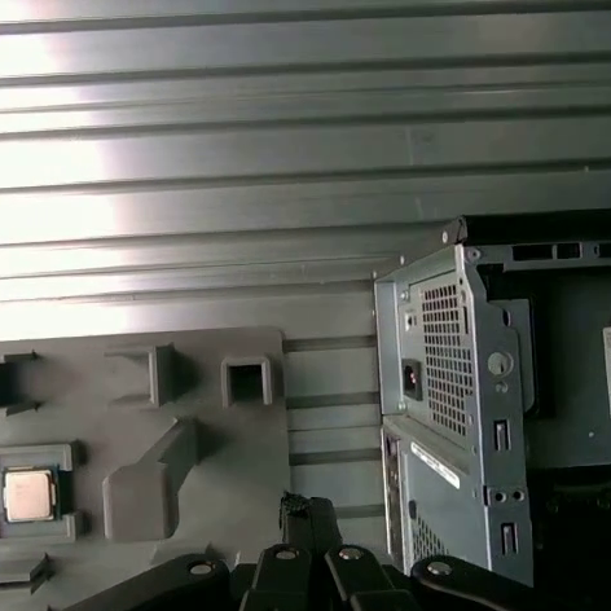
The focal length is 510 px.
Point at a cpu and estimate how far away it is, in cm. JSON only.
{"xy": [27, 492], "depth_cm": 33.4}
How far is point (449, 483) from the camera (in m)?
0.22
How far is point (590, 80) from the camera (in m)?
0.37
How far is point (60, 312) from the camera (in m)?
0.36
